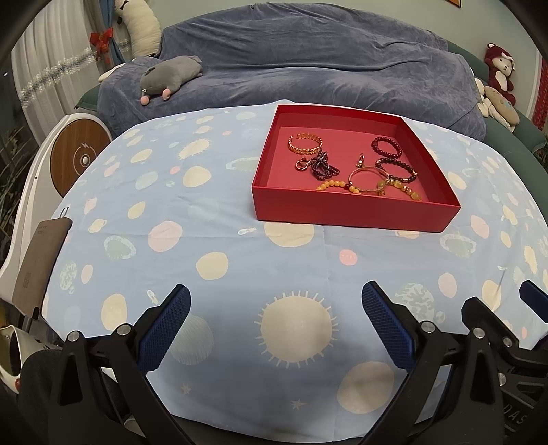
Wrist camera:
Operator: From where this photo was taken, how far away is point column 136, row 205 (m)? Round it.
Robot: About 0.27 metres
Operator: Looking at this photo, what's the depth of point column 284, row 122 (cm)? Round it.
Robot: About 37 centimetres
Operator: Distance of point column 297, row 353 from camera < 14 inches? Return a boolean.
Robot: True
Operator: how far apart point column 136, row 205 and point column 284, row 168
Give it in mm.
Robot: About 231 millimetres
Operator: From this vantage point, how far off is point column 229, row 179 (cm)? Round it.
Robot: About 29 centimetres
